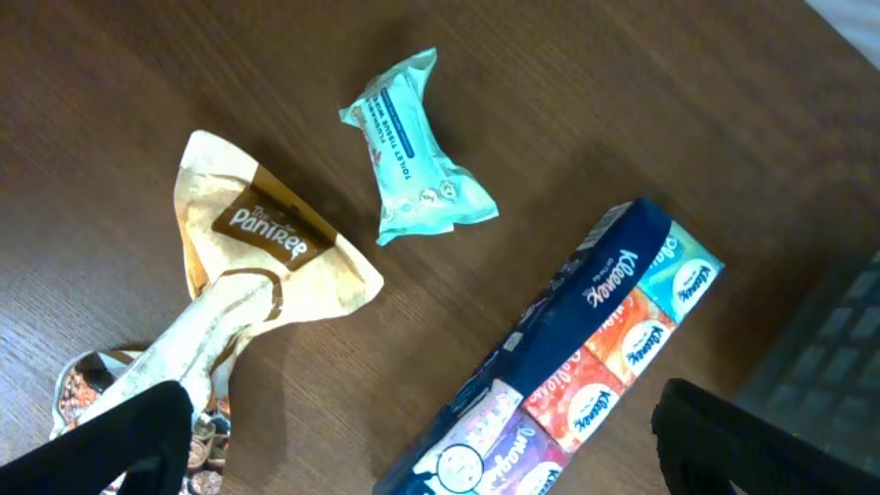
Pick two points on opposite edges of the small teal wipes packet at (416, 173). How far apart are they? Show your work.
True span: about 10.9 cm
Opposite edges: (379, 77), (440, 233)
Apparent span = sqrt((440 - 379)^2 + (233 - 77)^2) = 168 px
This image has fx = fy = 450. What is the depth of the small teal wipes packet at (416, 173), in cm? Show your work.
Depth = focal length * true span / apparent span = 450 * 10.9 / 168 = 29.2 cm
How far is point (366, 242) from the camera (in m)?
0.32
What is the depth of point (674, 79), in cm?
36.9
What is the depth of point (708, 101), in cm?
37.1
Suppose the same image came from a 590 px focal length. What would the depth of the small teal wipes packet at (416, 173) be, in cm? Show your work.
Depth = focal length * true span / apparent span = 590 * 10.9 / 168 = 38.3 cm
